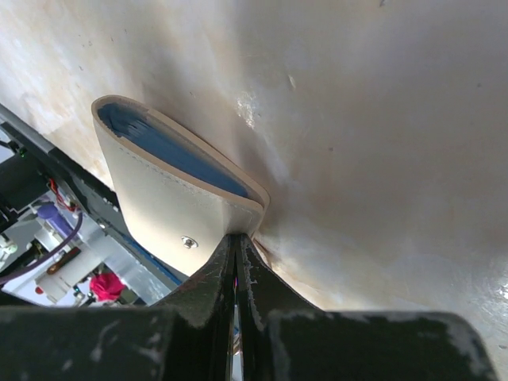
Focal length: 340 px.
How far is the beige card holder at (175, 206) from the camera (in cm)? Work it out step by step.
Actual span ≈ 6.4 cm
Edge pixels: (96, 132), (225, 234)
Span in pixels = √((225 - 96)² + (234 - 132)²) = 164 px
Depth = focal length · actual span / span in pixels = 340 · 6.4 / 164 = 13.3 cm
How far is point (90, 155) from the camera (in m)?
0.27
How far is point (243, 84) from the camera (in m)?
0.09
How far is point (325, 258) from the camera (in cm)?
12.3
